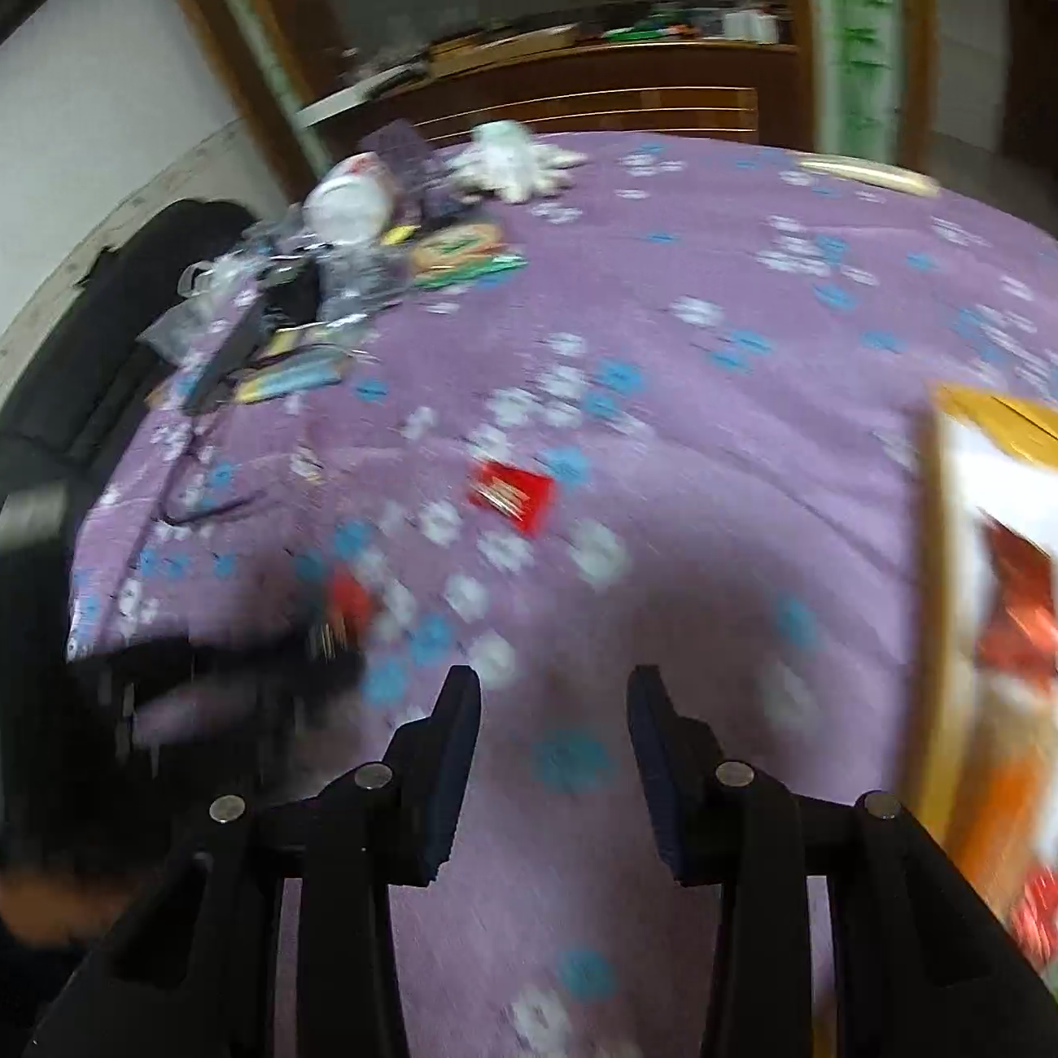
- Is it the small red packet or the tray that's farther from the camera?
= small red packet
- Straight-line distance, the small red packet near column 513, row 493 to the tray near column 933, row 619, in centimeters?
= 19.1
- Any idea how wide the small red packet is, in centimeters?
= 2.4
